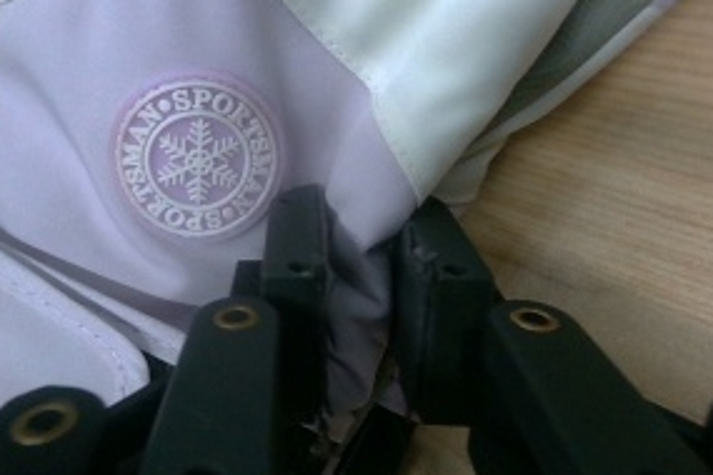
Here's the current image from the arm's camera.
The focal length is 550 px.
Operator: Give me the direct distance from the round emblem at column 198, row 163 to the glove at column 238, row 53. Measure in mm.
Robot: 20 millimeters.
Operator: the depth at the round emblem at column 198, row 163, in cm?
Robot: 9.6 centimeters.
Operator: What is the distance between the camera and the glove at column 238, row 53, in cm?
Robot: 9.2 centimeters.
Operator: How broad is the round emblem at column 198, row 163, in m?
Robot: 0.029 meters.
